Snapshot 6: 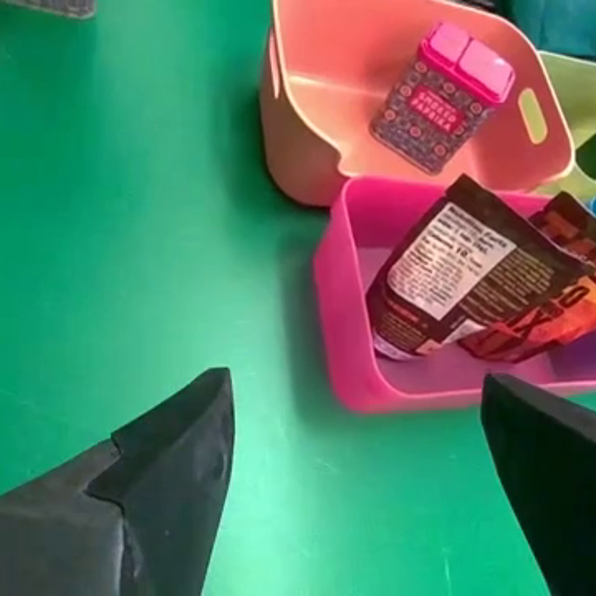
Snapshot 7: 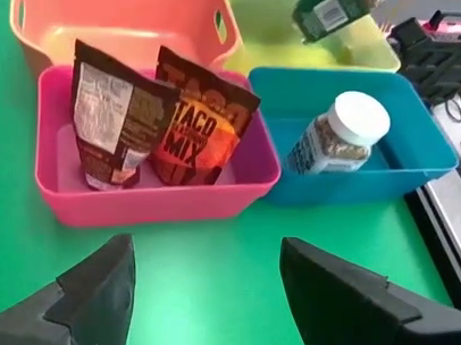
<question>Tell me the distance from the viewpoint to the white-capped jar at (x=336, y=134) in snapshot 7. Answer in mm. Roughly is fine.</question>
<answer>It's 284 mm away.</answer>
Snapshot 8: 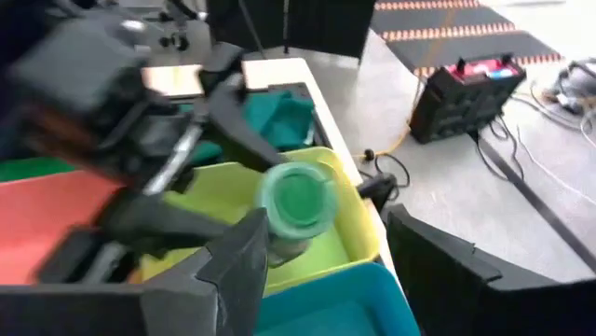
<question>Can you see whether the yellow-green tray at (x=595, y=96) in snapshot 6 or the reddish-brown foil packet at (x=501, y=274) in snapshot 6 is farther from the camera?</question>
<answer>I think the yellow-green tray.</answer>
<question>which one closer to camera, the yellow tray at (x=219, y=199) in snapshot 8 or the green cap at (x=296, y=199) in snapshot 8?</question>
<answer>The green cap sits closer.</answer>
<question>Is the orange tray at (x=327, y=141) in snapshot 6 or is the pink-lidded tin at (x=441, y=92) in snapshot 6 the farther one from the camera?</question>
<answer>My answer is the pink-lidded tin.</answer>
